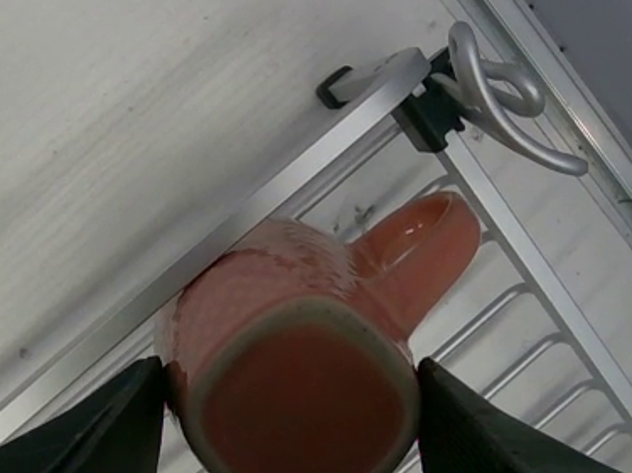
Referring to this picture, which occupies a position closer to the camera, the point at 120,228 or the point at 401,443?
the point at 401,443

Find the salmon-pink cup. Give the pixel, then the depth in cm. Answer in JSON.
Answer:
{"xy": [295, 421], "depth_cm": 13.0}

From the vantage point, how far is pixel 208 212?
252 millimetres

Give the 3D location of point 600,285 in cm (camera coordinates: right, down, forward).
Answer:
(12.4, 2.2, 29.3)

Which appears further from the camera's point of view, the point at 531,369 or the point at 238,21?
the point at 531,369

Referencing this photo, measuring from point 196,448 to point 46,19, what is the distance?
0.572 ft

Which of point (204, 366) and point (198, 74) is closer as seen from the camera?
point (204, 366)

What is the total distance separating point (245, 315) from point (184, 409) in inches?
0.88

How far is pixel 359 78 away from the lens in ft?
0.787

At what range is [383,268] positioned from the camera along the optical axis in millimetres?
160

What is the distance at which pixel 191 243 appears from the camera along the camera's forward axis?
9.89 inches

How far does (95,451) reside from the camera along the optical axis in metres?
0.101

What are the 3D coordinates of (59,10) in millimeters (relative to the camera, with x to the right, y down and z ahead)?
(-91, -80, 235)

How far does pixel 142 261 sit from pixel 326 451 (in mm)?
139

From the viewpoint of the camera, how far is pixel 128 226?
24.7 centimetres

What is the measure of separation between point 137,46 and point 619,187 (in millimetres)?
230

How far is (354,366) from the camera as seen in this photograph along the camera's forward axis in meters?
0.130

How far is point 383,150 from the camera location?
26.4cm
